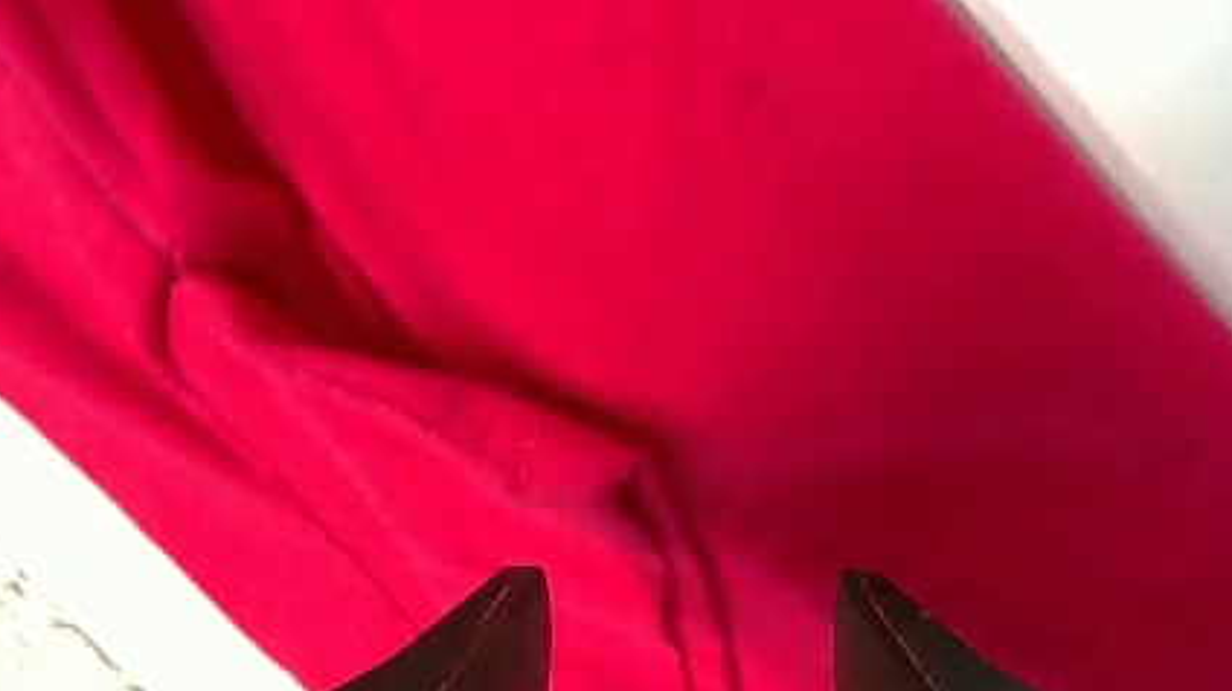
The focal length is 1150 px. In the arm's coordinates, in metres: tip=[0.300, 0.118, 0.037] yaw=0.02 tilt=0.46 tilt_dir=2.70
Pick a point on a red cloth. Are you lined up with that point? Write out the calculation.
Red cloth: pixel (428, 149)
Where the gripper would land: (755, 486)
Error right in the picture ≈ -0.052 m
Error up in the picture ≈ 0.041 m
Picture right, in the arm's axes = (cos(yaw), sin(yaw)) = (cos(0.02), sin(0.02)) = (1.000, 0.020)
Picture up, in the arm's axes = (-sin(yaw), cos(yaw)) = (-0.020, 1.000)
Move = error right × picture right + error up × picture up = -0.052 × (1.000, 0.020) + 0.041 × (-0.020, 1.000) = (-0.053, 0.040) m
Goal = tip + move = (0.300, 0.118) + (-0.053, 0.040) = (0.247, 0.158) m
Distance to move = √((-0.053)² + 0.040²) = 0.066 m
Lined up (within 0.02 m)? 0.066 ≥ 0.02, so no
